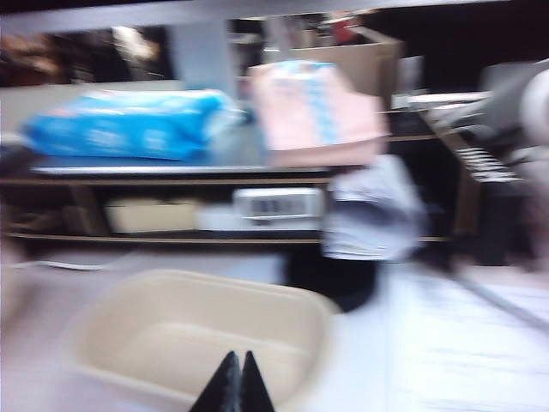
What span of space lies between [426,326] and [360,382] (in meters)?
0.083

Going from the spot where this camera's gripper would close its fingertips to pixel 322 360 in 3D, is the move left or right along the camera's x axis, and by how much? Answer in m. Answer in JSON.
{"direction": "right", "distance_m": 0.037}

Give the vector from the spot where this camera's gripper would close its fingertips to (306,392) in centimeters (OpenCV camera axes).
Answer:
(2.5, 7.2, 13.2)

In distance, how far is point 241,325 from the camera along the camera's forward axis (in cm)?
32.9

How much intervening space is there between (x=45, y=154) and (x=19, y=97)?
0.271 meters

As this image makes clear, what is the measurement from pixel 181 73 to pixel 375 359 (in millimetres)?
395

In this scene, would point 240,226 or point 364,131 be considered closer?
point 364,131

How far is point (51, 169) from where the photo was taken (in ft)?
1.307

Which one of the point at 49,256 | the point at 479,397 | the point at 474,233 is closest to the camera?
the point at 479,397

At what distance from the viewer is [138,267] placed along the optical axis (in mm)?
441

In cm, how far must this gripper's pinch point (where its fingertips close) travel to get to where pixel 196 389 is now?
22.3

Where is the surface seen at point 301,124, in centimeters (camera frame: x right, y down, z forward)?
(1.9, -7.0, 34.0)

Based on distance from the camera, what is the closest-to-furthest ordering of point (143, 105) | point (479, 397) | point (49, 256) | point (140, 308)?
point (479, 397) → point (140, 308) → point (143, 105) → point (49, 256)

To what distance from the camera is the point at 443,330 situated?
324 mm

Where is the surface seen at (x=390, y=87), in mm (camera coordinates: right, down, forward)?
(151, -159, 530)

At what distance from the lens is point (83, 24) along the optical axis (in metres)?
0.391

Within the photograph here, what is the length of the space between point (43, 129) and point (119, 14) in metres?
0.142

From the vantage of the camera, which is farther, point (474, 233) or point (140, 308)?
point (474, 233)

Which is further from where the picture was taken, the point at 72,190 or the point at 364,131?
the point at 72,190

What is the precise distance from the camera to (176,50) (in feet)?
1.573

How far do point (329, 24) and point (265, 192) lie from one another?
1.001ft

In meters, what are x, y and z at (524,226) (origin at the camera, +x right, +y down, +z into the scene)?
(0.237, 0.021, 0.379)

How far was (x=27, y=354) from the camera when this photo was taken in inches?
13.14

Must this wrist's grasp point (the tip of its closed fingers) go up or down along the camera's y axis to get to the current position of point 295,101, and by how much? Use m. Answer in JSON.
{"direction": "up", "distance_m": 0.129}

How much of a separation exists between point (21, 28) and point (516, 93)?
588 millimetres

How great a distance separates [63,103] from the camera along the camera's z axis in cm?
61.0

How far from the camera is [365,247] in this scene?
0.352 m
